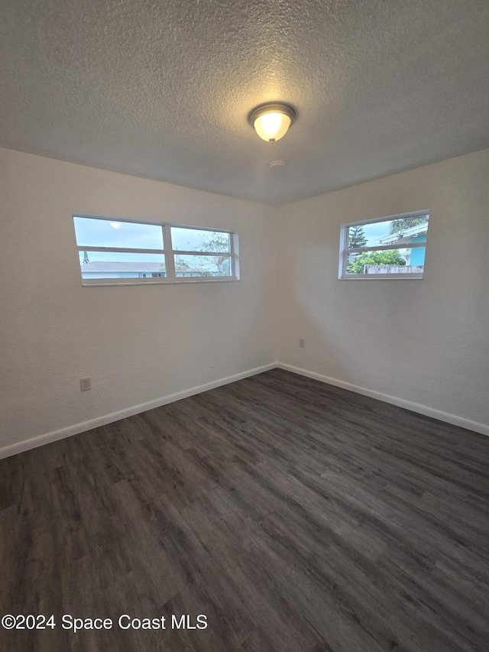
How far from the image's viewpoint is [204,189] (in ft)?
10.1

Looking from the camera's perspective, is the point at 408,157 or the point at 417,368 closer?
the point at 408,157

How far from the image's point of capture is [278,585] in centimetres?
122

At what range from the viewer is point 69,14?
1029mm

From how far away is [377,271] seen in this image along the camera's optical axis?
301cm

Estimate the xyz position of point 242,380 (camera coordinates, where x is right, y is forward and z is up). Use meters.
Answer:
(-0.03, 3.76, -0.79)

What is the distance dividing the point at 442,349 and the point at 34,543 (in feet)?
11.3

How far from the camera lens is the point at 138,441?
2352 millimetres

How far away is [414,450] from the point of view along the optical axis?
2.17m

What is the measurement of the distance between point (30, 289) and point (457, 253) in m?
3.77

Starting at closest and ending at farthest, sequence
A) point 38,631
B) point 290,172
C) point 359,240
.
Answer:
point 38,631, point 290,172, point 359,240

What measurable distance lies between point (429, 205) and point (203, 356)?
291cm

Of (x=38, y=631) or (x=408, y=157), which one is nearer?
(x=38, y=631)

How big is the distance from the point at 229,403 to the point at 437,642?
2.23 meters

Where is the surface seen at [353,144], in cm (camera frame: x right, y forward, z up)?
(86, 205, 143)

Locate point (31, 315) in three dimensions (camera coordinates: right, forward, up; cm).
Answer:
(-180, 220, 9)

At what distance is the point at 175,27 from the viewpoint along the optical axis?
1.09 m

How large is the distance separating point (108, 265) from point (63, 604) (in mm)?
2401

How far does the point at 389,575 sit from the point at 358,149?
281 centimetres

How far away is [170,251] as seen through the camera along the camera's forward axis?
2965 millimetres

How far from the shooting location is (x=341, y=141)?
2.00m

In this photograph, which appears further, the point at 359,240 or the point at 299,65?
the point at 359,240

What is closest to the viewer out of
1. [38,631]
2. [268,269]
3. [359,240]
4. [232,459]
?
[38,631]
